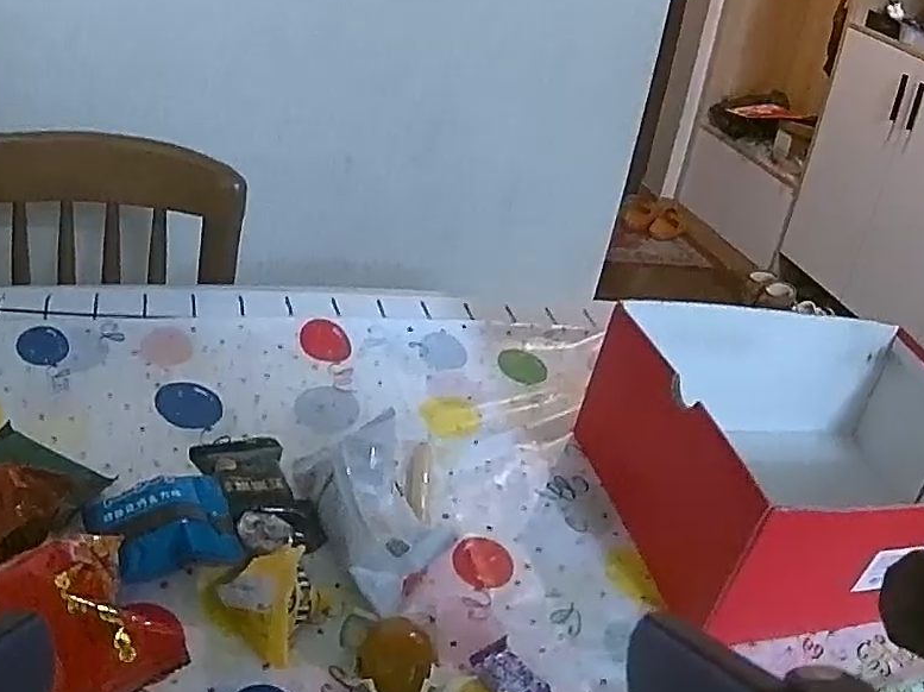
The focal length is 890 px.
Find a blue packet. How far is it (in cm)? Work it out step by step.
Pixel: (164, 526)
Edge pixels: (153, 480), (171, 570)
Span in pixels = √((171 − 153)² + (570 − 480)²) = 92 px
Actual span ≈ 4.8 cm
Depth = focal length × actual span ÷ span in pixels = 890 × 4.8 ÷ 92 = 46.4 cm
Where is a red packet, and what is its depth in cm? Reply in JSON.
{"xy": [81, 639], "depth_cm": 35.6}
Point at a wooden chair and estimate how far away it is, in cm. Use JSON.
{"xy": [45, 211], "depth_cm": 94.8}
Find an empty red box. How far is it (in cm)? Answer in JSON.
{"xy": [759, 520], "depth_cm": 40.7}
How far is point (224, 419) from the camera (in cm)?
57.9
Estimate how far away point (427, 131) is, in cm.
134.1
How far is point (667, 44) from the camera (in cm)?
293.7
